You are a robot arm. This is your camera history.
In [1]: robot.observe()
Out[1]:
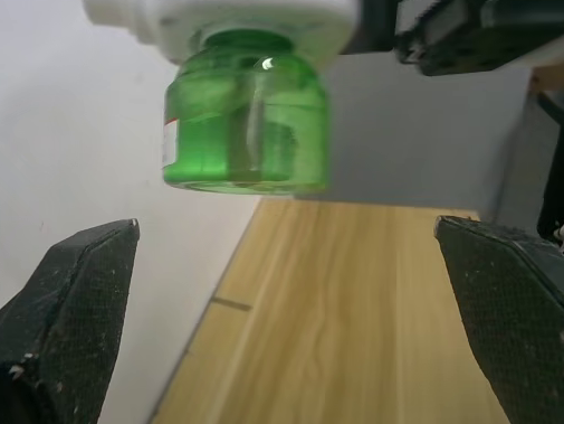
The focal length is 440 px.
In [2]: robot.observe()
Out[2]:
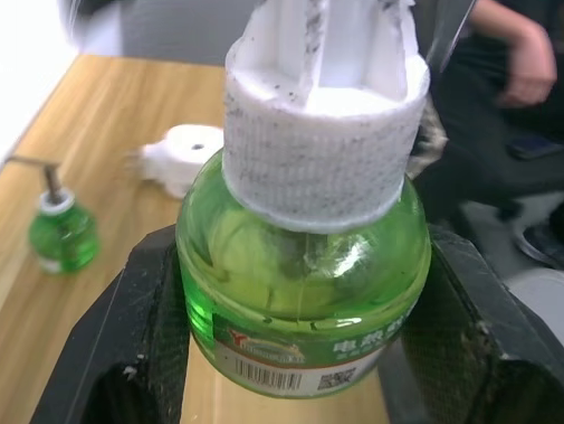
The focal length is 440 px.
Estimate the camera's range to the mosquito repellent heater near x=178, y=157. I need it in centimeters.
34.8
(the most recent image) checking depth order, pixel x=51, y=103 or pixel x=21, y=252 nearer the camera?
pixel x=21, y=252
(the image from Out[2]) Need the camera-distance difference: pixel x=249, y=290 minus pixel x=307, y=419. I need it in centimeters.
-18.4
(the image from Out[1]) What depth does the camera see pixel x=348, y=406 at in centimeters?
35.7
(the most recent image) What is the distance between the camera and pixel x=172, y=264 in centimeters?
7.3
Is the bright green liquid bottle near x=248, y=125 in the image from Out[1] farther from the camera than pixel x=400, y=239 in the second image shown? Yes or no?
Yes
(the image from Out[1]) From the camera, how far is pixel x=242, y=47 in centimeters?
9.6
